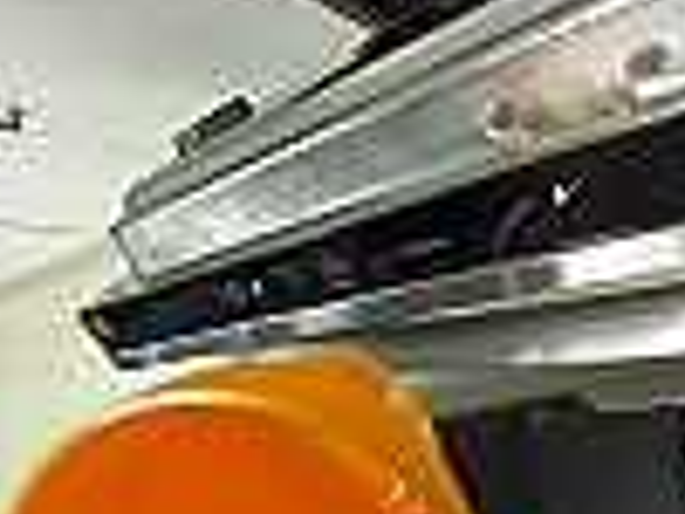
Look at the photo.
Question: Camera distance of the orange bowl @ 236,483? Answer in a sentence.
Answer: The depth is 0.151 m.

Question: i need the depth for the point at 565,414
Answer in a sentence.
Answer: It's roughly 0.600 m from the lens.

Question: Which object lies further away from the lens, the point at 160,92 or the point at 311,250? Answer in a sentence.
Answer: The point at 160,92 is more distant.

